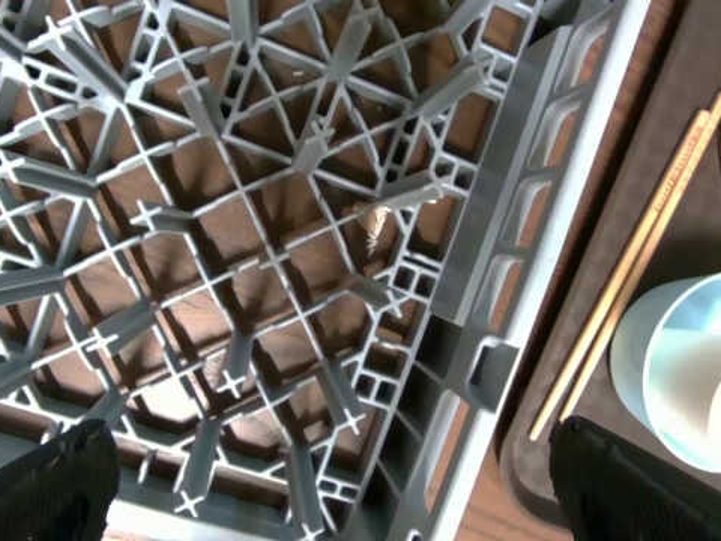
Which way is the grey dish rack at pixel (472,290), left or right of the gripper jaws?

right

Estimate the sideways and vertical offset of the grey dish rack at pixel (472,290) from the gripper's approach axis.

right: 2.9 inches, down: 1.9 inches

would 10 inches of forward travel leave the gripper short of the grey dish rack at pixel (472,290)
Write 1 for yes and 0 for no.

0

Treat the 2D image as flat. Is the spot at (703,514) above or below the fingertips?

below

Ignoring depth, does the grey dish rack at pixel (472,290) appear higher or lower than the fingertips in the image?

higher

